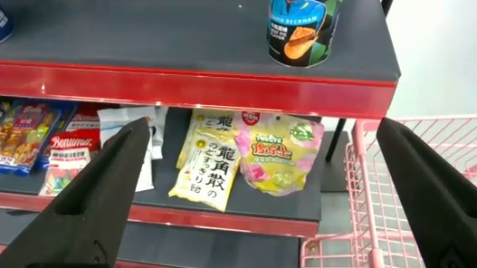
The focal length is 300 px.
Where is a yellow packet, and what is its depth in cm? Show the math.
Position in the image: (208, 170)
Edges: (197, 201), (218, 132)
Apparent span = sqrt((218 - 197)^2 + (201 - 132)^2) = 72 px
Actual span ≈ 17.5 cm
Distance from the camera = focal length * actual span / apparent span = 300 * 17.5 / 72 = 72.9 cm
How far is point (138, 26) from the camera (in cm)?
33.8
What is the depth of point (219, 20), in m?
0.34
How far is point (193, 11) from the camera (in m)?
0.36
